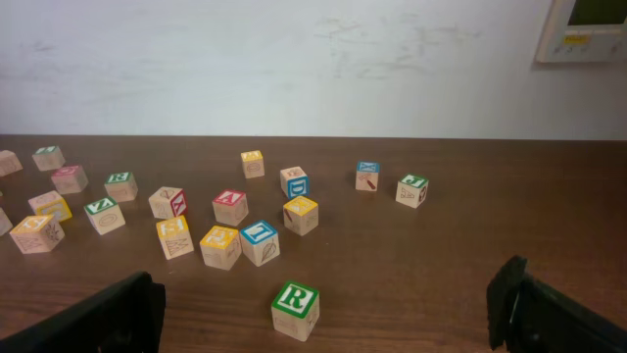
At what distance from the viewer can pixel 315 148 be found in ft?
1.92

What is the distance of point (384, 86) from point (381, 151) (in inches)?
4.67

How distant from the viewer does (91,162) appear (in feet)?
1.84

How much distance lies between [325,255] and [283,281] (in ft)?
0.18

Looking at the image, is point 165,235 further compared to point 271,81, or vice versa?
point 271,81

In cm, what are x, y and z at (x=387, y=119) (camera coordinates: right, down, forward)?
(14.6, -10.7, 60.4)

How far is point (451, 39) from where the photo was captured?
525mm

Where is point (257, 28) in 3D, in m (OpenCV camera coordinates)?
(-0.092, -0.252, 0.546)

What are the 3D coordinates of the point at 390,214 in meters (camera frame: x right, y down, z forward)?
(0.102, 0.050, 0.407)

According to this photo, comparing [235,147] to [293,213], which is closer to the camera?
[293,213]

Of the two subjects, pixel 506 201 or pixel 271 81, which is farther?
pixel 271 81

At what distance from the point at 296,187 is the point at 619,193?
447 mm

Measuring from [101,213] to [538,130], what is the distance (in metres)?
0.72

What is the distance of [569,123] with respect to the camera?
1.887 ft

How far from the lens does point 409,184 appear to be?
0.41 metres

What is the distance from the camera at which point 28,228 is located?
352 mm

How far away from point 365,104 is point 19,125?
29.09 inches

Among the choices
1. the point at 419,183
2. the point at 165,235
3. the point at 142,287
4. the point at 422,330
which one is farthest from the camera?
the point at 419,183

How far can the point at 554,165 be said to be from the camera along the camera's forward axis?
0.51m

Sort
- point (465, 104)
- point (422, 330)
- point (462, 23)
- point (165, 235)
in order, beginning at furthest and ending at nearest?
point (465, 104), point (462, 23), point (165, 235), point (422, 330)

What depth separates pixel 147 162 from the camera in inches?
21.85

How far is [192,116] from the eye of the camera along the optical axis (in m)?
0.64

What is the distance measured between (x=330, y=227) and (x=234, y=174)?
20.5cm
